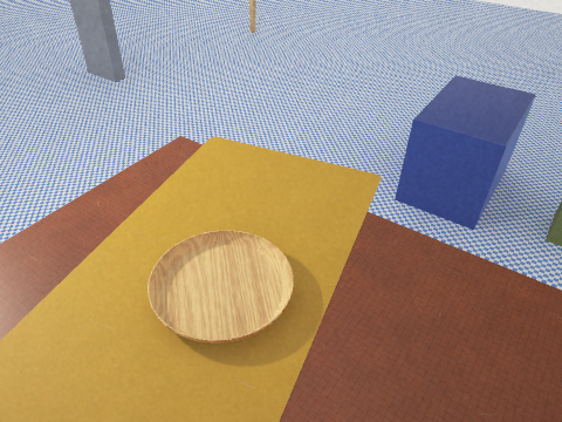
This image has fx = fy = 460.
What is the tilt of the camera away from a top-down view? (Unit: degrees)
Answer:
50
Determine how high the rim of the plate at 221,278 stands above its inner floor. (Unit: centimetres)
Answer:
1.7
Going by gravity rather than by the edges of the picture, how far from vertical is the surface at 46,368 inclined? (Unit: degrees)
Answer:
90
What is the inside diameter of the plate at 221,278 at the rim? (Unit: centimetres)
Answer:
18.2
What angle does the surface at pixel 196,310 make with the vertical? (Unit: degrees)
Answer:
90
